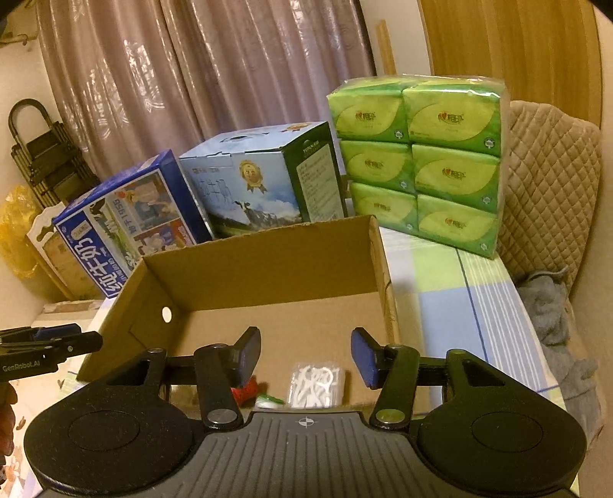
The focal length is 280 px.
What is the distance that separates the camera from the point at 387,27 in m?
0.579

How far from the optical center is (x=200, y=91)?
1.098 meters

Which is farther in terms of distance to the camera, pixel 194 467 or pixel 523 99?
pixel 523 99

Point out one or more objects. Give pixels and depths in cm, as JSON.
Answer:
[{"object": "floss-pick bag", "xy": [315, 387], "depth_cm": 29.4}, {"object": "open cardboard box", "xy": [268, 268], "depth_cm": 37.4}]

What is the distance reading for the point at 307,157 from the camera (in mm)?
391

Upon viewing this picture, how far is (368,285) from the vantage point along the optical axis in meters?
0.385

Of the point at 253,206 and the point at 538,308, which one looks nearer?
the point at 253,206

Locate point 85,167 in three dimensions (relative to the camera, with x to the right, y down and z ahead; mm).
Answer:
(-1513, -668, 1451)

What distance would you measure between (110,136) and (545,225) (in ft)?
6.651

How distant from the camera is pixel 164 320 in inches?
15.88

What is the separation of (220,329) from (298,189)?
236mm

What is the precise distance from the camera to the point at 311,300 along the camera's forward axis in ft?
1.357

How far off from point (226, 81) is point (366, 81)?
3.442 feet

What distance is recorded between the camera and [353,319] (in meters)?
0.371

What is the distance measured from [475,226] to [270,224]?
1.055 ft

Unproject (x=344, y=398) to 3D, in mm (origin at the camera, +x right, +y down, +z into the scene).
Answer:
(42, 147, 289)

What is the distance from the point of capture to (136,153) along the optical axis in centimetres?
137.1

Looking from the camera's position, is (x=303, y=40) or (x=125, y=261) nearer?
(x=125, y=261)
